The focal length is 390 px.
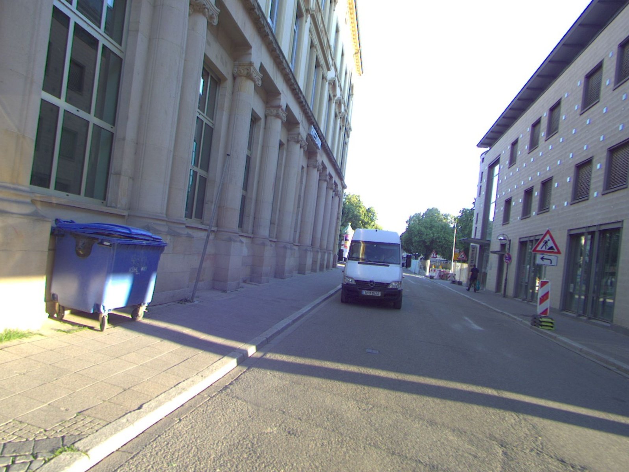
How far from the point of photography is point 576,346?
379 inches

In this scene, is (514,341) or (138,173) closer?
(138,173)

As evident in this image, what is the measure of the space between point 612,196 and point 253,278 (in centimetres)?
1246

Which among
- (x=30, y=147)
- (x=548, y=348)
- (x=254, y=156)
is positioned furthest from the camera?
(x=254, y=156)

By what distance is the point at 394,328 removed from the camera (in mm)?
8729

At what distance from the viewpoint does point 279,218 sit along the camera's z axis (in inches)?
643

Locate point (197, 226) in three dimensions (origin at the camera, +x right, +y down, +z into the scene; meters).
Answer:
(-2.83, -0.22, 9.19)

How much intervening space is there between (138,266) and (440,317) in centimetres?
876

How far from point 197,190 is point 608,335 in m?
12.2

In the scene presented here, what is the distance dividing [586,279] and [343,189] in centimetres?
2167

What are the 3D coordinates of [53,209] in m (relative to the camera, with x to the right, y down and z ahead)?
(-3.61, -0.35, 5.16)

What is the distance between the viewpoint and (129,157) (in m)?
6.74

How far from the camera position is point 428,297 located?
17.9 meters

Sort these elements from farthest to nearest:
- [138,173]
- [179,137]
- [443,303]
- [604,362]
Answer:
[443,303] → [604,362] → [179,137] → [138,173]

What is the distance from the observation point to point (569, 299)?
16.4 metres

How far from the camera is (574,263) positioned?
54.0 ft

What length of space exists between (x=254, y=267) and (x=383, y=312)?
15.3 ft

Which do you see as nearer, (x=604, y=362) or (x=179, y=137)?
(x=179, y=137)

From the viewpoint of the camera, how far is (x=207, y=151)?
10.3m

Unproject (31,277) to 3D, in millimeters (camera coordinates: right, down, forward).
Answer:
(-3299, 457, 4314)

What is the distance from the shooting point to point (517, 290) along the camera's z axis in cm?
2241

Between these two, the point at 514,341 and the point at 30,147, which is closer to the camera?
the point at 30,147

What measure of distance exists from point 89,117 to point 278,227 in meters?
10.6
